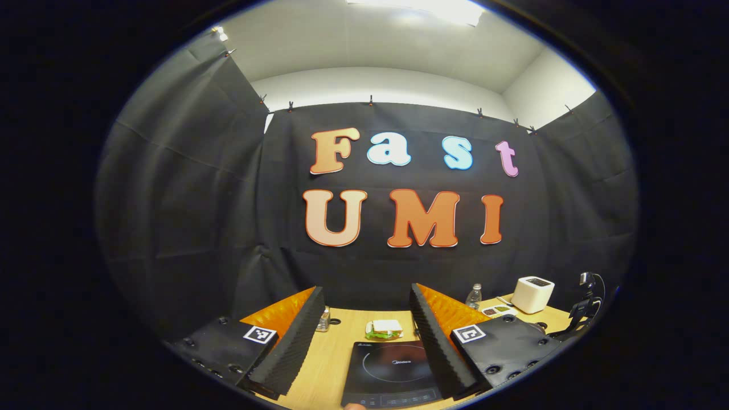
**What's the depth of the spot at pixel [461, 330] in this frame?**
Estimated at 0.062 m.

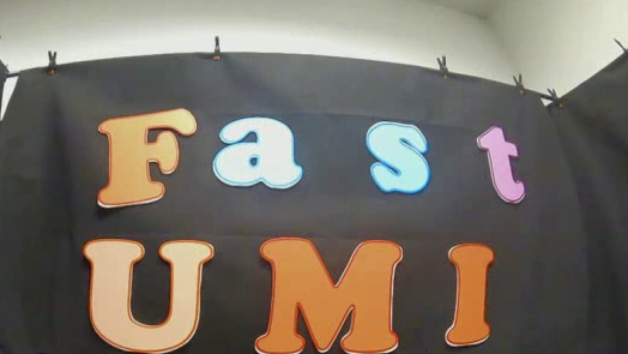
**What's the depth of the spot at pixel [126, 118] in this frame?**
Estimated at 0.933 m.

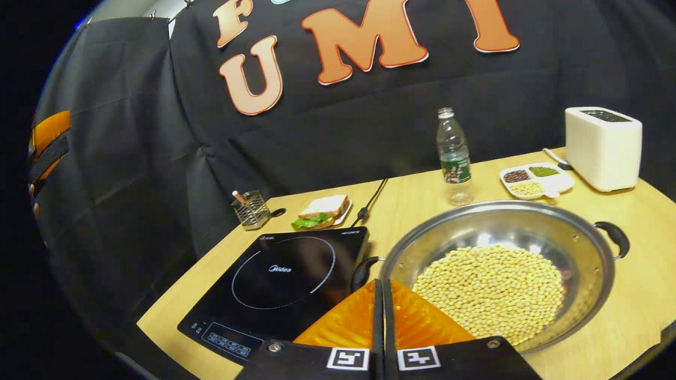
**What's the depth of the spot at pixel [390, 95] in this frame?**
Estimated at 0.680 m.

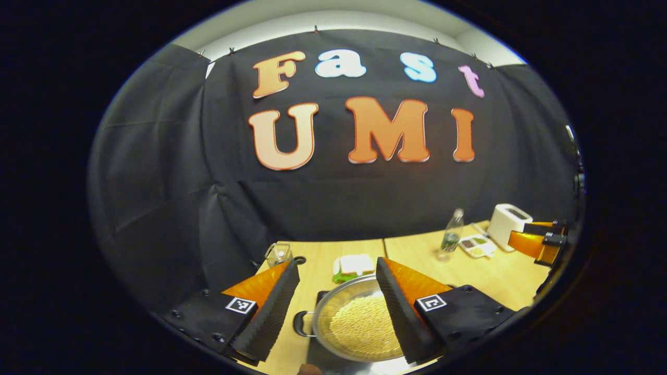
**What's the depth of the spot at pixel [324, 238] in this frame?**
Estimated at 0.794 m.

